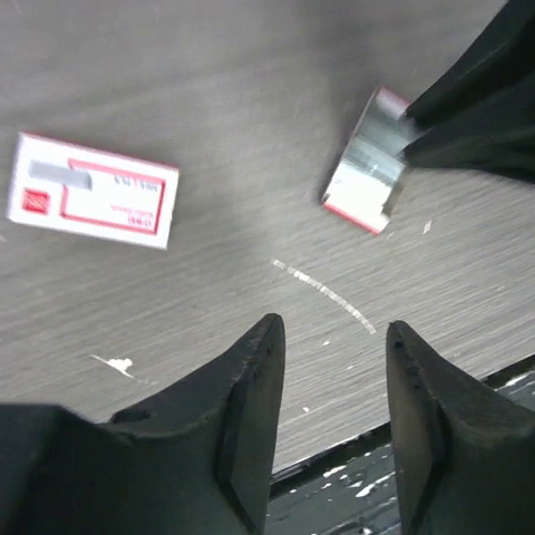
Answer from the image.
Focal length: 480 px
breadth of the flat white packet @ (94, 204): 4.0 centimetres
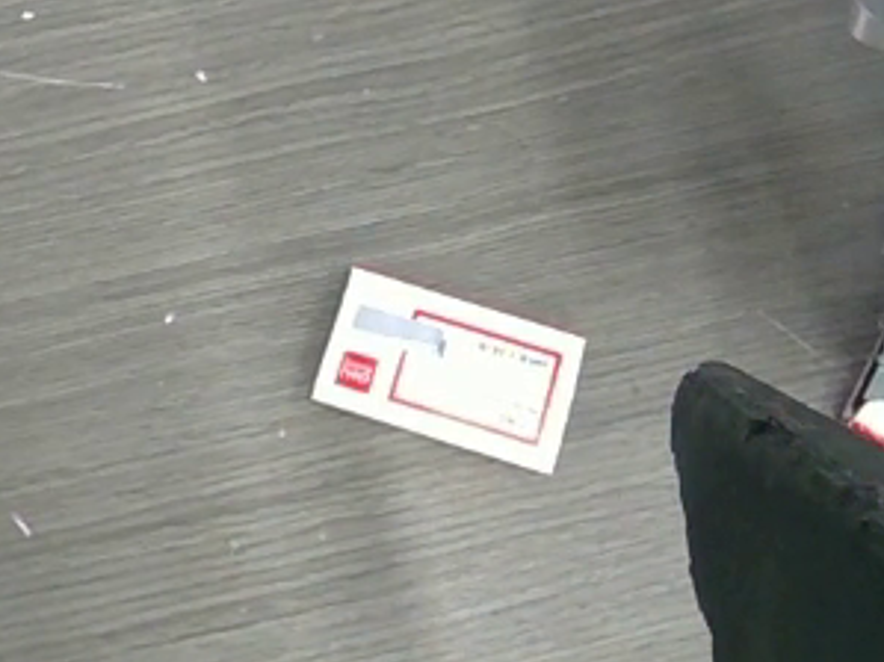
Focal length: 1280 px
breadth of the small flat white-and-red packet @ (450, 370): 3.9 centimetres
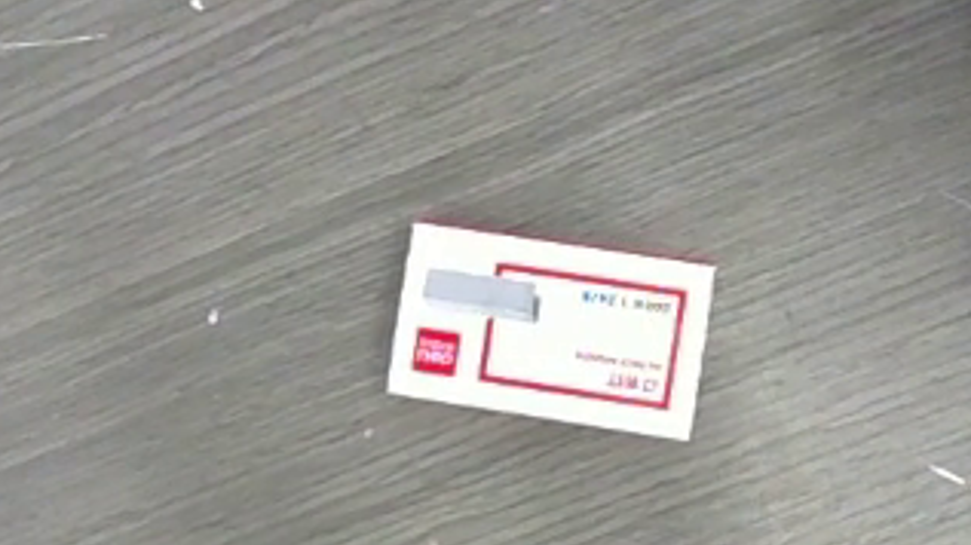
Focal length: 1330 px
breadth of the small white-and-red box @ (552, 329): 3.9 centimetres
